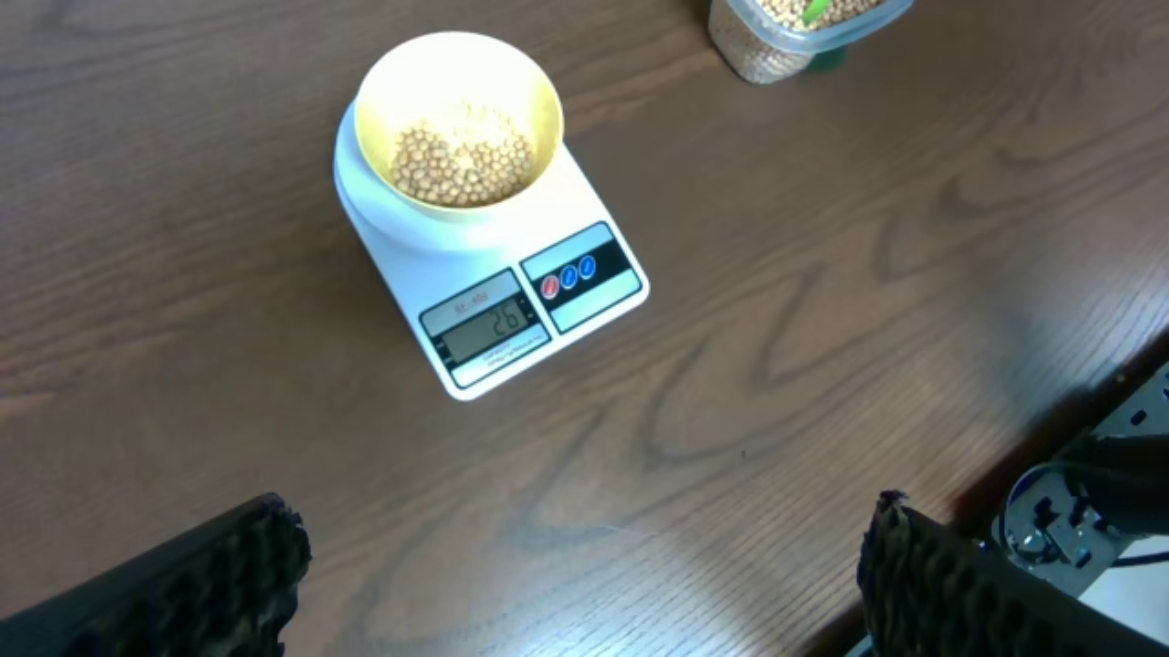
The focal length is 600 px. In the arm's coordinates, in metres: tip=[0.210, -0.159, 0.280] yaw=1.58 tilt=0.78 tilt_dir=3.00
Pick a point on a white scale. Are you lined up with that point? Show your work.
White scale: at (508, 289)
Spot straight below the gripper: (516, 524)
Offset right in the picture ≈ -0.013 m
Offset up in the picture ≈ 0.143 m
Picture right, in the arm's axes = (cos(yaw), sin(yaw)) = (cos(1.58), sin(1.58)) = (-0.009, 1.000)
Picture up, in the arm's axes = (-sin(yaw), cos(yaw)) = (-1.000, -0.009)
Move = offset right * picture right + offset up * picture up = -0.013 * (-0.009, 1.000) + 0.143 * (-1.000, -0.009) = (-0.143, -0.014) m
Goal = tip + move = (0.210, -0.159) + (-0.143, -0.014) = (0.067, -0.173) m
Distance to move = sqrt((-0.143)^2 + (-0.014)^2) = 0.144 m
Lined up (within 0.02 m)? 0.144 >= 0.02, so no
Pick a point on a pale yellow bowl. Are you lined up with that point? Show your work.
Pale yellow bowl: at (448, 70)
Spot straight below the gripper: (516, 524)
Offset right in the picture ≈ -0.057 m
Offset up in the picture ≈ 0.269 m
Picture right, in the arm's axes = (cos(yaw), sin(yaw)) = (cos(1.58), sin(1.58)) = (-0.009, 1.000)
Picture up, in the arm's axes = (-sin(yaw), cos(yaw)) = (-1.000, -0.009)
Move = offset right * picture right + offset up * picture up = -0.057 * (-0.009, 1.000) + 0.269 * (-1.000, -0.009) = (-0.268, -0.059) m
Goal = tip + move = (0.210, -0.159) + (-0.268, -0.059) = (-0.058, -0.218) m
Distance to move = sqrt((-0.268)^2 + (-0.059)^2) = 0.274 m
Lined up (within 0.02 m)? 0.274 >= 0.02, so no
